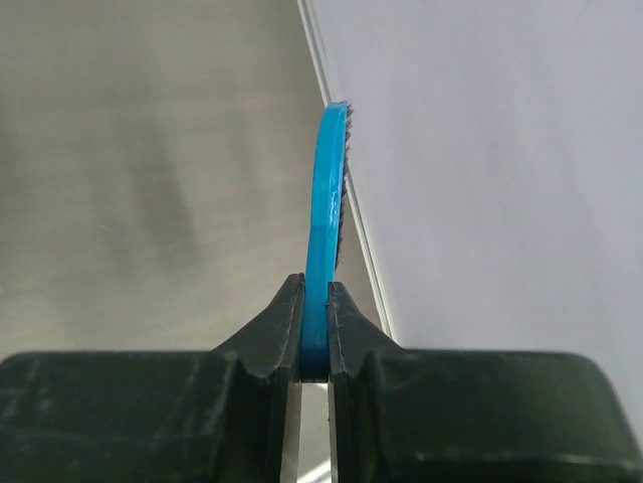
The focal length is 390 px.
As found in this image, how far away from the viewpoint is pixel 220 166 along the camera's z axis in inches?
16.67

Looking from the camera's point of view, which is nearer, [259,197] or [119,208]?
[119,208]

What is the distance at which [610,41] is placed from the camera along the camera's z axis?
0.280 meters

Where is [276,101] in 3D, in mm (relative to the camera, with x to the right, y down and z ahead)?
(-55, -166, 466)

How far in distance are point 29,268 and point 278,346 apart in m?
0.344

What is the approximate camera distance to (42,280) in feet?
1.095

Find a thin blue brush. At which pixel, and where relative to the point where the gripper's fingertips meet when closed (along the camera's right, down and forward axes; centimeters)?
(327, 201), offset (0.4, -3.2, -0.7)

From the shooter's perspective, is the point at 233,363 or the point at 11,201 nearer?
the point at 233,363

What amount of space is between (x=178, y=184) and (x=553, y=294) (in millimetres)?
376

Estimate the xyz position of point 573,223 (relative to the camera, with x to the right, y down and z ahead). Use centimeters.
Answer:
(21.2, -1.5, 33.0)

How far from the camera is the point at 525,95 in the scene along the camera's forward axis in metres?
0.336

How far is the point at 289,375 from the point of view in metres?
0.077

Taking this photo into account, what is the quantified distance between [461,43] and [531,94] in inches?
3.46

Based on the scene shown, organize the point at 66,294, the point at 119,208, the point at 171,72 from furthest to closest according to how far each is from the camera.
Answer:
the point at 171,72, the point at 119,208, the point at 66,294

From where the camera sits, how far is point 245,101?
17.53 inches

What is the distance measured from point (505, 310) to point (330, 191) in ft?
1.089

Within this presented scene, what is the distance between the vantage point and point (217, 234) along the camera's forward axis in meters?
0.416

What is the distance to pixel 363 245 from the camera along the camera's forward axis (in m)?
0.514
